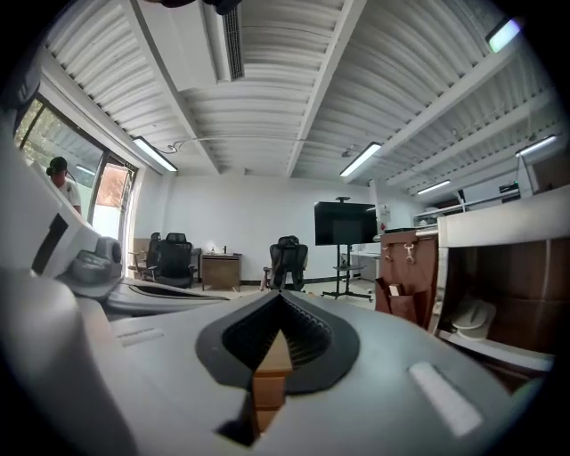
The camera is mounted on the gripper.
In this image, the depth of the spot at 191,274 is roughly 168.7 centimeters.
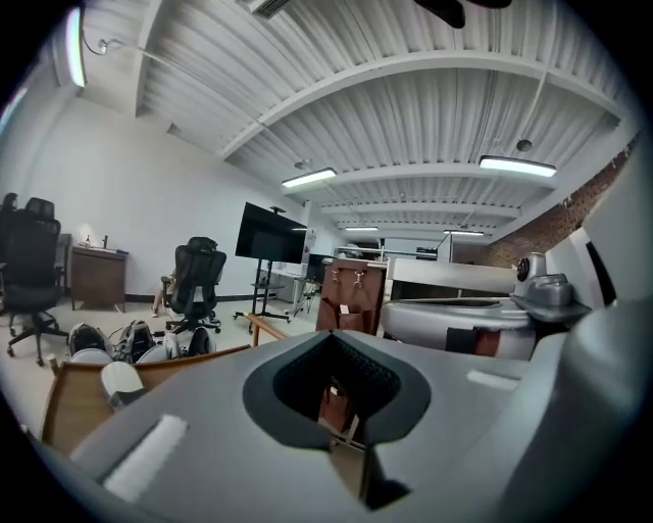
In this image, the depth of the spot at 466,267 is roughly 39.1 centimeters.
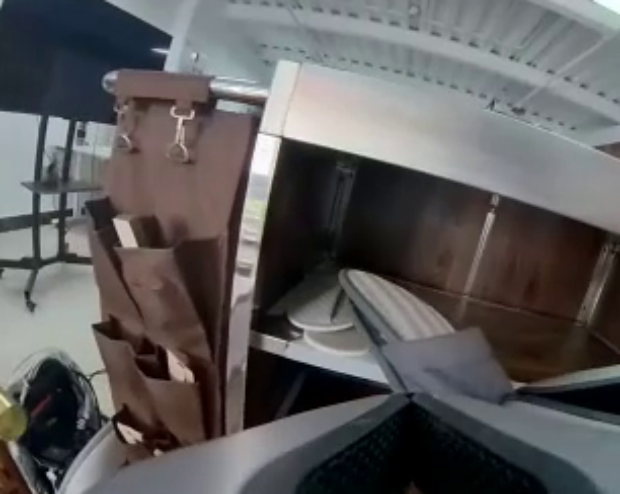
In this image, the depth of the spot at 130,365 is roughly 44.1 centimeters.
